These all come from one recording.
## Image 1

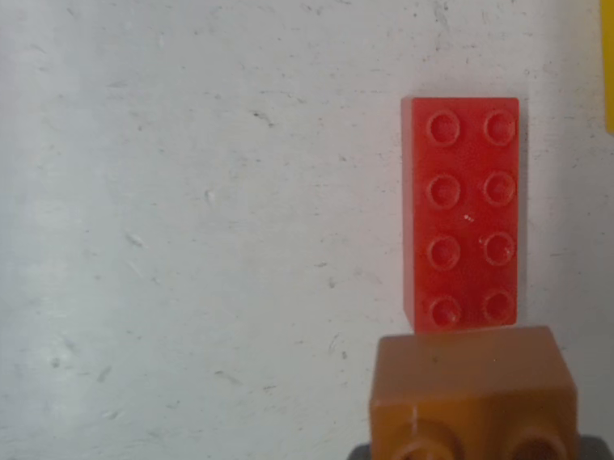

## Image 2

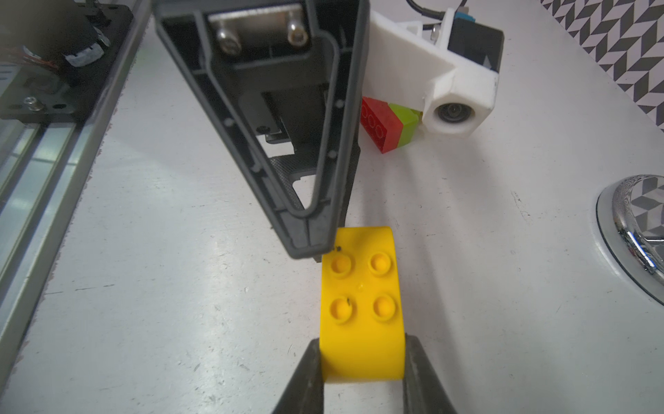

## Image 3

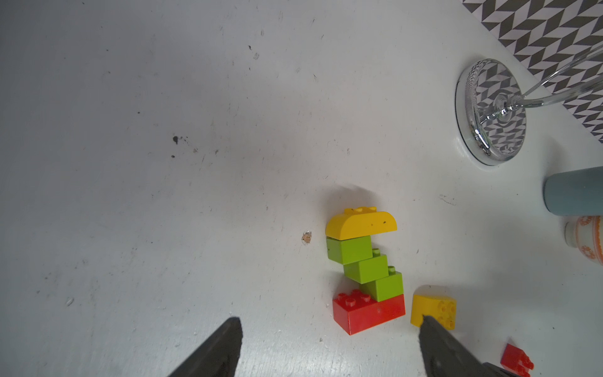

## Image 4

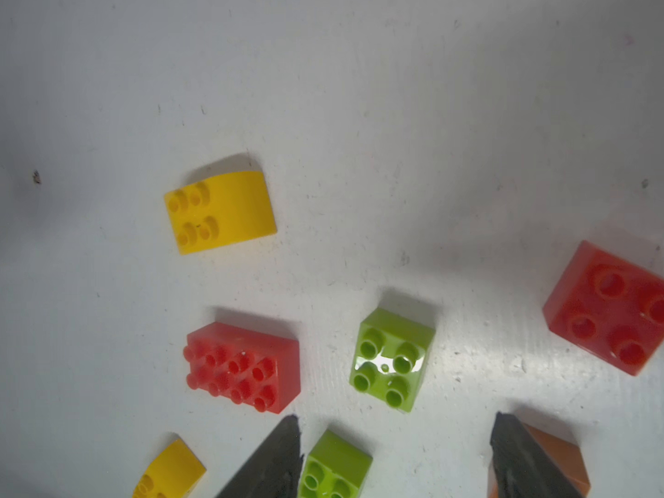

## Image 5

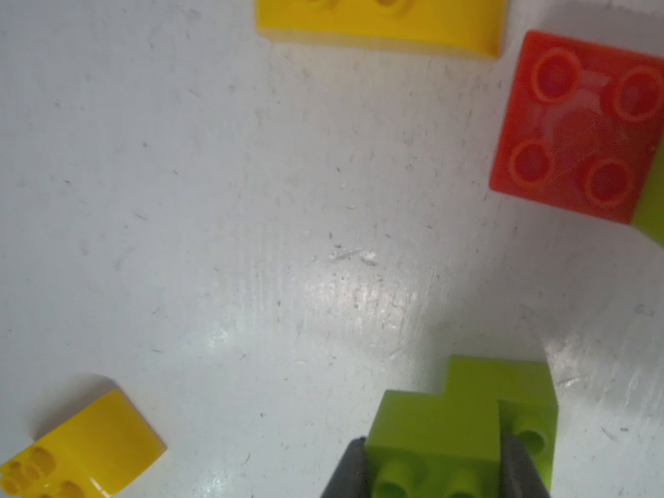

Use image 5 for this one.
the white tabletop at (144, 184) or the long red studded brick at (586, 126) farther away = white tabletop
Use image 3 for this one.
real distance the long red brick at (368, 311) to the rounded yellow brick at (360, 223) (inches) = 3.0
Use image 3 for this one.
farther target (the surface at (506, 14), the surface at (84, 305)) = surface at (506, 14)
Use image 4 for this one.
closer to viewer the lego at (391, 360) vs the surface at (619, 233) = surface at (619, 233)
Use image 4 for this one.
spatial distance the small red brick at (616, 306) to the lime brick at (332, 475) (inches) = 5.9
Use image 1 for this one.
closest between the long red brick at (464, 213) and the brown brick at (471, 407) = brown brick
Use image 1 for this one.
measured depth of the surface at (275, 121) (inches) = 6.5
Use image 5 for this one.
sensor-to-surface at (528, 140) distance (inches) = 2.9
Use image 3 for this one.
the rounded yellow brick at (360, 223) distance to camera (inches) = 7.7
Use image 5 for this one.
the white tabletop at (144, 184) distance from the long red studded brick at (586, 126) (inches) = 5.1
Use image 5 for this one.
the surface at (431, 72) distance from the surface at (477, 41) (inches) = 0.7
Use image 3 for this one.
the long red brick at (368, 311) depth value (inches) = 7.6
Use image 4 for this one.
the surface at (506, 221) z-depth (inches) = 4.5
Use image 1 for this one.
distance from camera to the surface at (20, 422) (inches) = 7.0
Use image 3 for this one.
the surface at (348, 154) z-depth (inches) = 9.3
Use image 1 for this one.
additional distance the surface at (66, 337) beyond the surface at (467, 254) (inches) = 1.1
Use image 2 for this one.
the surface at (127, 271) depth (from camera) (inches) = 7.1
